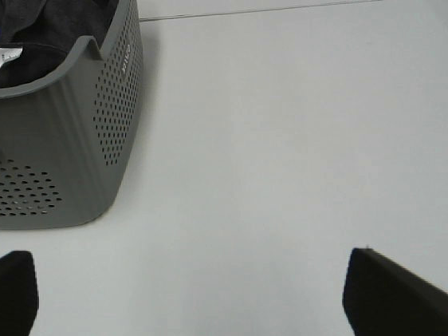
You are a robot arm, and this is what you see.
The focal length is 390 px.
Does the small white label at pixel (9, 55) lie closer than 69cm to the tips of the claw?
Yes

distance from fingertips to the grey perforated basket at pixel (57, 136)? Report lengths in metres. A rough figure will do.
0.23m

